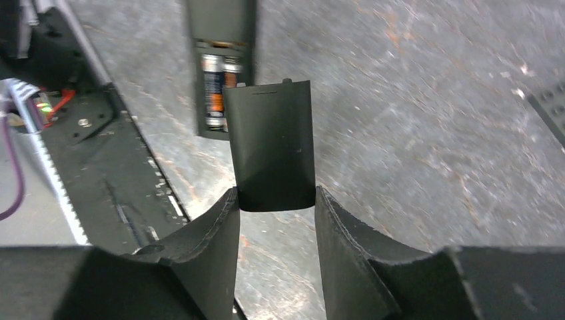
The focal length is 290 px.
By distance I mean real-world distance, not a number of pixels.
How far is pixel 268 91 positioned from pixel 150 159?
0.26 m

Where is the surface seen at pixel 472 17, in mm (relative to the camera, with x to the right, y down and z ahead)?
(200, -150, 299)

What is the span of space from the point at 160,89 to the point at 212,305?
0.33 m

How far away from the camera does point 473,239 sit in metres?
0.27

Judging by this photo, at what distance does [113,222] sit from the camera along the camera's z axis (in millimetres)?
331

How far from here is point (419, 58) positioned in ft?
0.99

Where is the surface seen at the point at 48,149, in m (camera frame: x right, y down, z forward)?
(-0.295, -0.015, 0.363)

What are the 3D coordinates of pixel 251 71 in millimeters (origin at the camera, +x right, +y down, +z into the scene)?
(-17, -50, 162)

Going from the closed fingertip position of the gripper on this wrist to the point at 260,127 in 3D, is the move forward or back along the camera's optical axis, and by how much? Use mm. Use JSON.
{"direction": "back", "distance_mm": 22}

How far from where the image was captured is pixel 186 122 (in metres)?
0.34

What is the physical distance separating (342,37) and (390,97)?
0.09 meters

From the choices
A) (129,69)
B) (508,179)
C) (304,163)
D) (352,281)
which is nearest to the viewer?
(352,281)

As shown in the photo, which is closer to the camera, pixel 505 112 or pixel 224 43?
pixel 224 43

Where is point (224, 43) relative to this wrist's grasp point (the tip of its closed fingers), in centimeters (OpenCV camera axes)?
(-2.8, -7.9, 0.1)

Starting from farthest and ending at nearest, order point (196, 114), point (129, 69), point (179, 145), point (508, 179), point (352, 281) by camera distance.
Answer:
1. point (129, 69)
2. point (179, 145)
3. point (508, 179)
4. point (196, 114)
5. point (352, 281)

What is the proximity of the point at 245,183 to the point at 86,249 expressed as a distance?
0.10 m

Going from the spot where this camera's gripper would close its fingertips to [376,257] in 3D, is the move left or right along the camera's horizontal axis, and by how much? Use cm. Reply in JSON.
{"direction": "right", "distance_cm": 2.3}

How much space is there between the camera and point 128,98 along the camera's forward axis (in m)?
0.36

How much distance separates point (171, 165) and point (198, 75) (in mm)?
197

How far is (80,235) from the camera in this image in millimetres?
336

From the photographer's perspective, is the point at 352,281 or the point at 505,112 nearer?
the point at 352,281

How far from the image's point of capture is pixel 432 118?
29.0 centimetres

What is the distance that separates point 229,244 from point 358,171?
21.7 cm

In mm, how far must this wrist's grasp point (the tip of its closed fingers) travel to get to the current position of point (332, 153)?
165

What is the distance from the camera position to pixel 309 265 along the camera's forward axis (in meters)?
0.29

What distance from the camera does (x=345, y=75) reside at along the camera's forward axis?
31.3cm

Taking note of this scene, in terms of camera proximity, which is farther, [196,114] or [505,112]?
[505,112]
